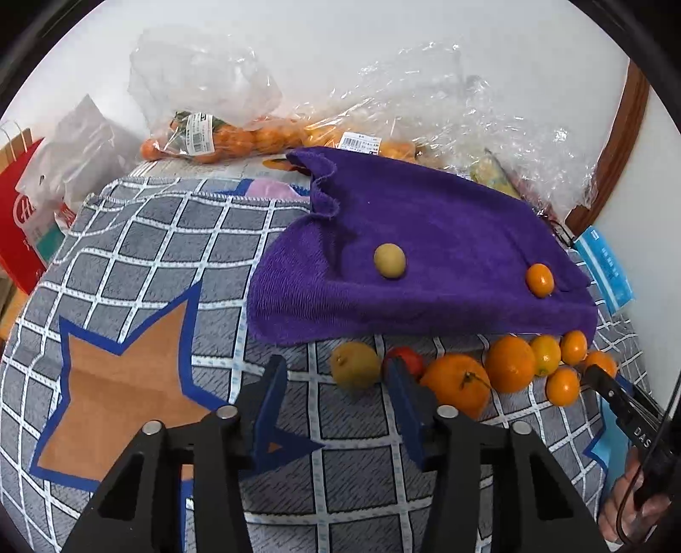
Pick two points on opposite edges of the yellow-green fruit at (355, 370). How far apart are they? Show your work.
Physical size ≈ 2.5 cm
Edge pixels: (355, 341), (355, 389)
Apparent size = 389 − 341 = 48 px
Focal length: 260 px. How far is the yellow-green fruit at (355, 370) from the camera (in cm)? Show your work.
Distance = focal length × physical size ÷ apparent size = 260 × 2.5 ÷ 48 = 13.5 cm
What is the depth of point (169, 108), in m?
0.173
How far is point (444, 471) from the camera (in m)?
0.052
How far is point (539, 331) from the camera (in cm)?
18.3
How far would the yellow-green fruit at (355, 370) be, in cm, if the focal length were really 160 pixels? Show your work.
Distance = focal length × physical size ÷ apparent size = 160 × 2.5 ÷ 48 = 8.3 cm
